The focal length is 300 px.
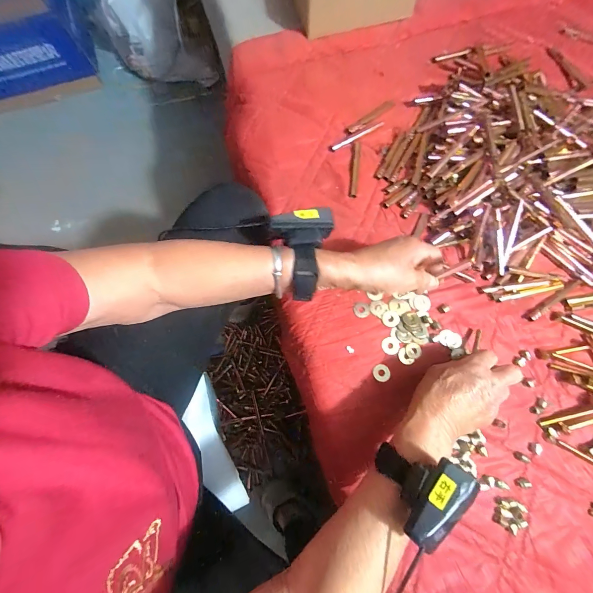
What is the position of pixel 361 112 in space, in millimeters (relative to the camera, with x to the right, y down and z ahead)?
(99, -279, 453)

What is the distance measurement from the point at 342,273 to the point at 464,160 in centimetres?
28.0

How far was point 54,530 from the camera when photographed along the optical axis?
0.180 meters

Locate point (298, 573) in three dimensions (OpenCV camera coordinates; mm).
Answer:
(2, 249, 267)

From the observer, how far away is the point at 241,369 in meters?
0.737

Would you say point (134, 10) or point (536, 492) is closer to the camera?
point (536, 492)

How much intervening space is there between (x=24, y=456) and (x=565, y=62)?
82.2 cm

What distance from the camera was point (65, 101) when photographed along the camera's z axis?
930mm

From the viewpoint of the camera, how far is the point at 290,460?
0.718m

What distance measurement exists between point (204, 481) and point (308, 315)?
0.317 meters

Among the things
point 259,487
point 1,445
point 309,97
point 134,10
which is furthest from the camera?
point 134,10

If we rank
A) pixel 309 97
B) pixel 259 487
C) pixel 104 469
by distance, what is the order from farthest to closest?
pixel 259 487 > pixel 309 97 > pixel 104 469

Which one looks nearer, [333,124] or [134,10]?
[333,124]

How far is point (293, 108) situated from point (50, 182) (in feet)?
3.362

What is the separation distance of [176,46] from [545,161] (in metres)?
0.972

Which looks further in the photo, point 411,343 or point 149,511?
point 411,343

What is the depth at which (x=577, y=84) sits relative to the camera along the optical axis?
477mm

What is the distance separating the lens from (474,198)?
0.403 metres

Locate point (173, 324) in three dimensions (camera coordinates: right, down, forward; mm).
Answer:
(-174, 40, 421)

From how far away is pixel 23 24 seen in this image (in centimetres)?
74.8

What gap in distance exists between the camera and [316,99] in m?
0.460

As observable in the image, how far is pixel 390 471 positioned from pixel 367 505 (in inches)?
1.46

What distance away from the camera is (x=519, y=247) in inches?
16.12
